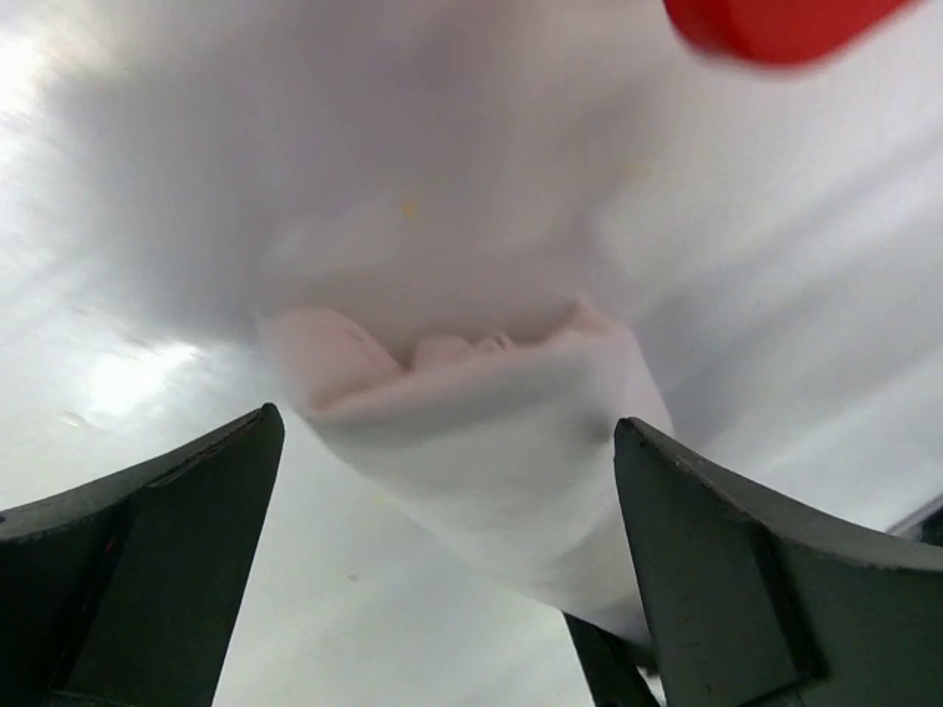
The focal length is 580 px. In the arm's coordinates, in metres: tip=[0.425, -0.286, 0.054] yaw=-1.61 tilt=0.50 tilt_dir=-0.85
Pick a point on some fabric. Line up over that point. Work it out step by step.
Fabric: at (548, 533)
Spot straight below the gripper: (405, 352)
Error right in the image ≈ 0.022 m
Error up in the image ≈ -0.028 m
Image right, in the arm's axes = (cos(yaw), sin(yaw)) = (cos(-1.61), sin(-1.61)) = (-0.039, -0.999)
Image up, in the arm's axes = (-sin(yaw), cos(yaw)) = (0.999, -0.039)
Move = error right × image right + error up × image up = 0.022 × (-0.039, -0.999) + (-0.028) × (0.999, -0.039) = (-0.029, -0.021) m
New position = tip + move = (0.425, -0.286) + (-0.029, -0.021) = (0.396, -0.307) m
Distance to move = √((-0.029)² + (-0.021)²) = 0.036 m
Lined up before the move (within 0.02 m)? 0.036 ≥ 0.02, so no
